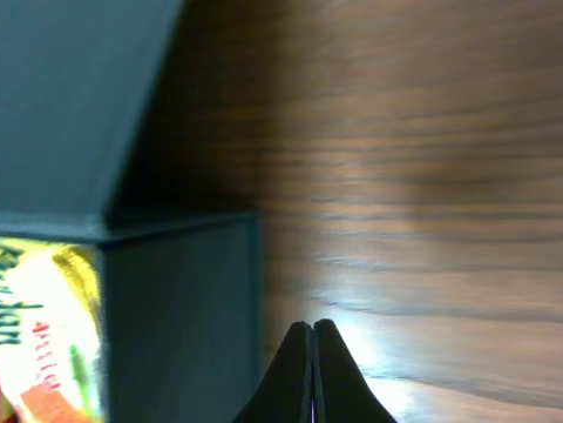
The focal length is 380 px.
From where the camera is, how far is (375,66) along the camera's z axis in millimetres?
137

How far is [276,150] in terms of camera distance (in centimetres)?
15.3

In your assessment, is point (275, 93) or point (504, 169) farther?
point (275, 93)

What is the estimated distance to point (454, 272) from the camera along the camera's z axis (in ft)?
0.44

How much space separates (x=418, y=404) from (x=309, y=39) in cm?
14.6

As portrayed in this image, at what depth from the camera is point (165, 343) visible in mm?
114

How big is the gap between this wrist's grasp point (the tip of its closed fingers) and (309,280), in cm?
5.9

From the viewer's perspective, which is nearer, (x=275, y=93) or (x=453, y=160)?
(x=453, y=160)

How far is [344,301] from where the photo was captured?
14.8 centimetres

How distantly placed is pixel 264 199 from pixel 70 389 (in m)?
0.10

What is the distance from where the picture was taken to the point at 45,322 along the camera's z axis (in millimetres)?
151

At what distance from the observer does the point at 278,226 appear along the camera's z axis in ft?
0.51

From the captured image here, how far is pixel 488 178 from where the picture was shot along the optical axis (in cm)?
12.7

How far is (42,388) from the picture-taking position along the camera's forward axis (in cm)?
15.6

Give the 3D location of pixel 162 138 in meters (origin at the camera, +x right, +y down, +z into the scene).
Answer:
(-0.052, -0.032, 0.171)

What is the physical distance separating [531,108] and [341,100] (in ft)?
0.21

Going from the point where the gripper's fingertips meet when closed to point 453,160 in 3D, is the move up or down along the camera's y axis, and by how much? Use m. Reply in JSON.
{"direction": "up", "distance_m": 0.052}

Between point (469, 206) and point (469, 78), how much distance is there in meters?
0.04

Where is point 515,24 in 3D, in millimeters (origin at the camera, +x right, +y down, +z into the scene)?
(78, -62, 120)

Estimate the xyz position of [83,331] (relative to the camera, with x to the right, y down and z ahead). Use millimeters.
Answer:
(-73, 45, 146)

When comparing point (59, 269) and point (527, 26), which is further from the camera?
point (59, 269)

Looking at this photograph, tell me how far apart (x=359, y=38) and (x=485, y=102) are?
5.1 centimetres

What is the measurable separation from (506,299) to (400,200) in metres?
0.05

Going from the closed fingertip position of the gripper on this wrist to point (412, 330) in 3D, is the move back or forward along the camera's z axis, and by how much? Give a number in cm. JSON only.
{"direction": "forward", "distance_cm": 4.5}

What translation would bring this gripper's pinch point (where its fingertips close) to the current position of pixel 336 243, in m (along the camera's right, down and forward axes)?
(0.015, -0.022, 0.053)
